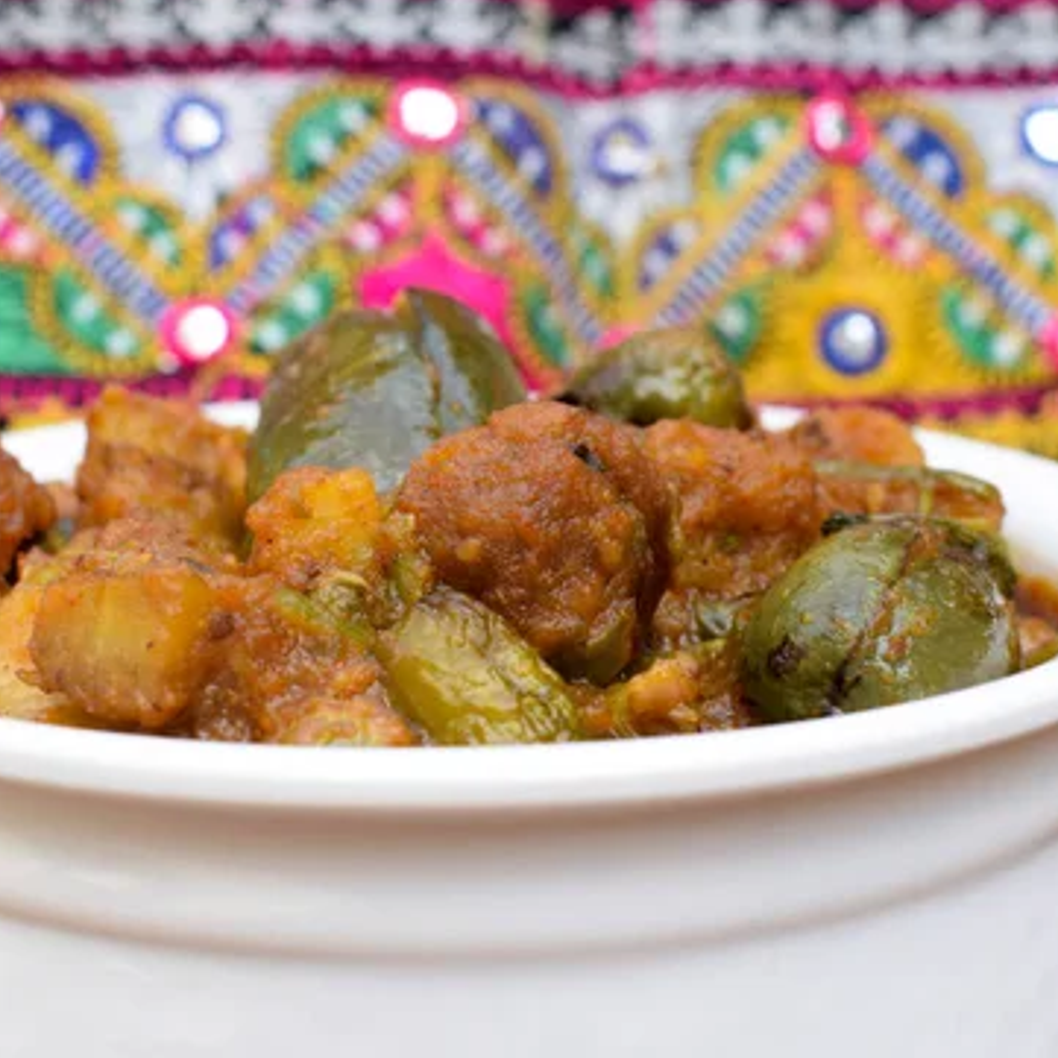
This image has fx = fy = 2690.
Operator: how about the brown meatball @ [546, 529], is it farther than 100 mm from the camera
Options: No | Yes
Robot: Yes
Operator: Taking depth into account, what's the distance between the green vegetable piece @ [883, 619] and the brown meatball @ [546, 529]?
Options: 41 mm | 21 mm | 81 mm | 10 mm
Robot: 41 mm
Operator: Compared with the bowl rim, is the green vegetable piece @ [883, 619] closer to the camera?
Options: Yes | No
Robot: No
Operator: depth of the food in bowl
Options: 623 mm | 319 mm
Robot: 319 mm
